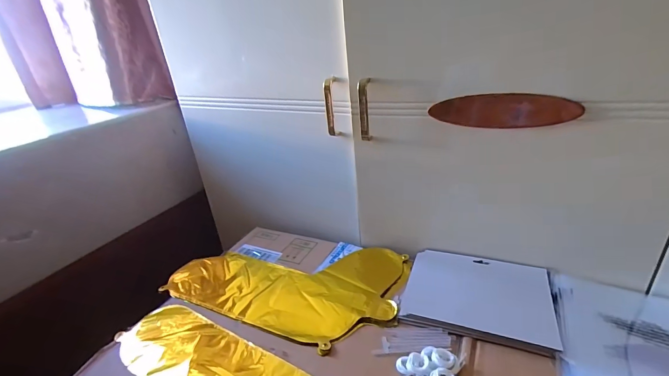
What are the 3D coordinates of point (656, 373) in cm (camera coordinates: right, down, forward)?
(37.8, 21.8, 39.7)

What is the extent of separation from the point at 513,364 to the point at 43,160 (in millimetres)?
920

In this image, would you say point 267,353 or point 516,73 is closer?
point 267,353

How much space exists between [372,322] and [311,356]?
101 mm

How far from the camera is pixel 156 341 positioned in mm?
515

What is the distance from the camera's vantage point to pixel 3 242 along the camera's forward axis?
70.5 cm

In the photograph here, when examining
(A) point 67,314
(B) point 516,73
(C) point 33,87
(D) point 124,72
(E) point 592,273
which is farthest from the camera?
(C) point 33,87

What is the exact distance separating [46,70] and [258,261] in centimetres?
126.4

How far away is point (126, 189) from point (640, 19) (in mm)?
1264

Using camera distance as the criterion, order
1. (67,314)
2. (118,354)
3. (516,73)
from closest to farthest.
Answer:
(118,354), (516,73), (67,314)

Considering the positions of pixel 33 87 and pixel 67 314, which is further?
pixel 33 87

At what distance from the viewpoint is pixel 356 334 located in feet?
1.596

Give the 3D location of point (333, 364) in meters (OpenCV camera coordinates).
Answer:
(-0.002, 0.234, 0.449)

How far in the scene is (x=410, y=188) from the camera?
65.7 cm

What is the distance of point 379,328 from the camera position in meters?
0.493

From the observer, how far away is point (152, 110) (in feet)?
3.373

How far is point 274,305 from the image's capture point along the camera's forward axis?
55.4cm

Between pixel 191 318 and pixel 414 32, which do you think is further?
pixel 414 32

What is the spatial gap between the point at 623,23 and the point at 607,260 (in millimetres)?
400

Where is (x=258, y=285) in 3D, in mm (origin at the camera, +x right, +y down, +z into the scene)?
(-138, 176, 610)

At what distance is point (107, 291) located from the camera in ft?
2.810

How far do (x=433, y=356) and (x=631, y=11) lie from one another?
637 millimetres

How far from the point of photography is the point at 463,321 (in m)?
0.488
